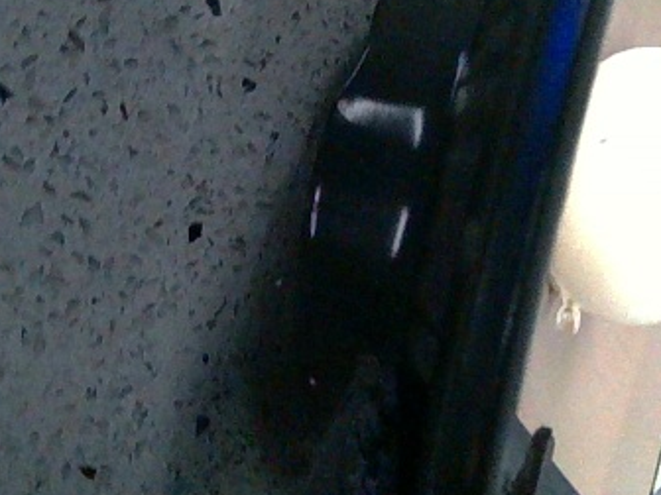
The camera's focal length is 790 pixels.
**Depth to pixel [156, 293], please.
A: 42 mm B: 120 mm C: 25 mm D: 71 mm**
B

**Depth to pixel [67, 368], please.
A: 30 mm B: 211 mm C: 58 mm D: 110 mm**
D

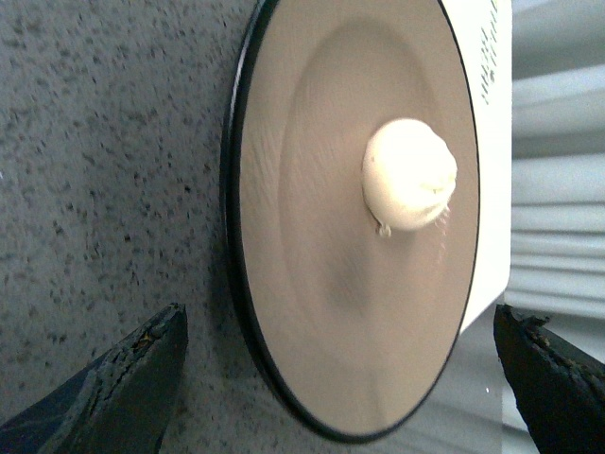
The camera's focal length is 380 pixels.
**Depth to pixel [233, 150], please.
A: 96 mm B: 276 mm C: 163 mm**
A

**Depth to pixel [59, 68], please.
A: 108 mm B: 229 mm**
A

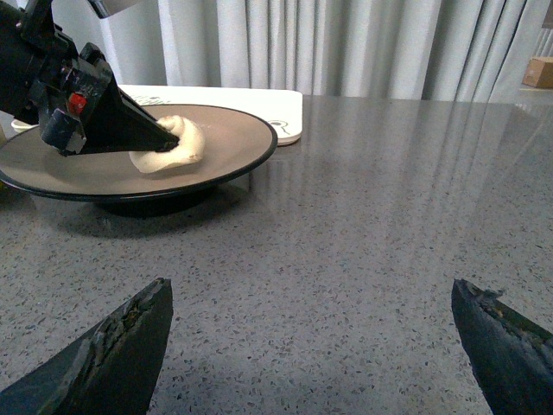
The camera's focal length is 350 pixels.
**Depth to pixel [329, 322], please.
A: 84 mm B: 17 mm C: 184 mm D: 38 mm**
C

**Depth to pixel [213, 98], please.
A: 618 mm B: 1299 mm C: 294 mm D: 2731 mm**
A

